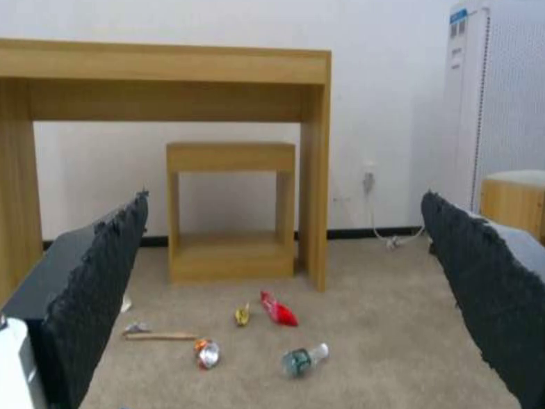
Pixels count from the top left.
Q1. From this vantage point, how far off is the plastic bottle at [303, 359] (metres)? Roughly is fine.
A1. 0.97

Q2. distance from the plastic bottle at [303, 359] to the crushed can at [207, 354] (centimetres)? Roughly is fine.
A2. 29

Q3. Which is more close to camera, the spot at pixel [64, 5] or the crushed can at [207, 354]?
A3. crushed can at [207, 354]

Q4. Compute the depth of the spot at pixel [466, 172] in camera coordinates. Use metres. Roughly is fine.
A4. 1.66

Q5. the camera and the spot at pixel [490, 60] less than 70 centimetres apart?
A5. No.

